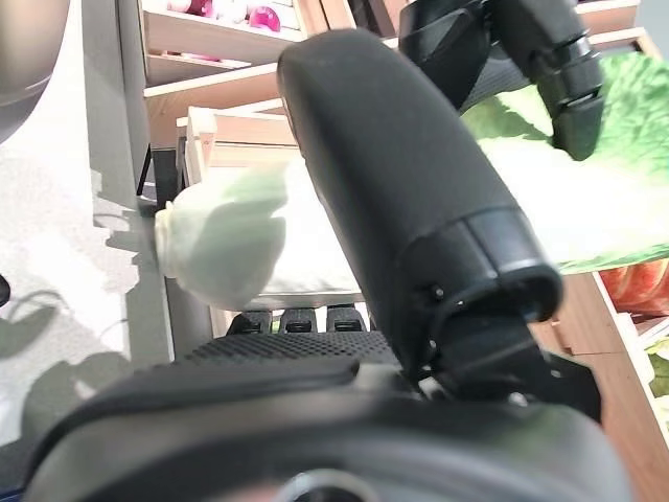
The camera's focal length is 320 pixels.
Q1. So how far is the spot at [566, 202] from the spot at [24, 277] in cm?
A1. 81

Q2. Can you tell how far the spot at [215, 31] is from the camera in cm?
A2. 48

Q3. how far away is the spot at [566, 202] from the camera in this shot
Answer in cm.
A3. 17

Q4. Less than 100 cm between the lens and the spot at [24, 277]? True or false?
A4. True

